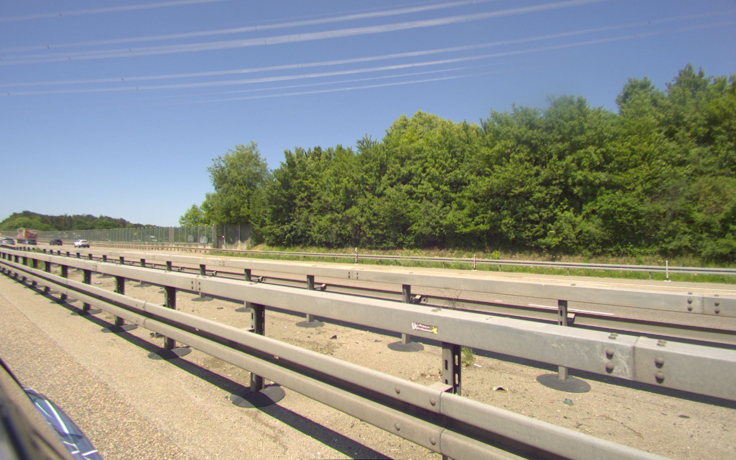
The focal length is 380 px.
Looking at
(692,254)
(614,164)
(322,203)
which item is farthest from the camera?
(322,203)

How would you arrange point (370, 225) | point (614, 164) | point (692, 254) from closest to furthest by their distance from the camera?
1. point (692, 254)
2. point (614, 164)
3. point (370, 225)

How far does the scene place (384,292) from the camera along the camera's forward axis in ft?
38.3

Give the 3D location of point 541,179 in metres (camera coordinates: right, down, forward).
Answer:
(13.18, -3.52, 28.05)

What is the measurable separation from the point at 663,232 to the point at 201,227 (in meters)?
56.9

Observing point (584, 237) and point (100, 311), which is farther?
point (584, 237)

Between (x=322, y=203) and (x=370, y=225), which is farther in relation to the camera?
(x=322, y=203)

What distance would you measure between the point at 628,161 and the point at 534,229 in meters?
7.61

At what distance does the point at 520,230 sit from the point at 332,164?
74.9 ft

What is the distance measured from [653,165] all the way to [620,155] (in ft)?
12.6

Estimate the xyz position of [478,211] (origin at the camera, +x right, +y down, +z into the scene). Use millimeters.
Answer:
(9222, -1366, 30362)

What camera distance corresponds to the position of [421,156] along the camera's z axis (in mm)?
36389

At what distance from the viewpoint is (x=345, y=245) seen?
127 feet

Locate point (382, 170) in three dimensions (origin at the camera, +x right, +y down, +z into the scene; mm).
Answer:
(2068, -5852, 39355)

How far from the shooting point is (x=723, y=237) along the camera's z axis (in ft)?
75.1

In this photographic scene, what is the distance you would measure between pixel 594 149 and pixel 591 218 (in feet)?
15.9

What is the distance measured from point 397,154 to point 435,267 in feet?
43.9

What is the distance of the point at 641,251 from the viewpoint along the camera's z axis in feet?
81.7

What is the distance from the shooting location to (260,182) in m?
51.1

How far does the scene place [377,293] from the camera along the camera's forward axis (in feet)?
37.9

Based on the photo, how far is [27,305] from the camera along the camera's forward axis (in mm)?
8531

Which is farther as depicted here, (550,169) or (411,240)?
(411,240)

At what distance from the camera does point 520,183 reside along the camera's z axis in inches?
1163
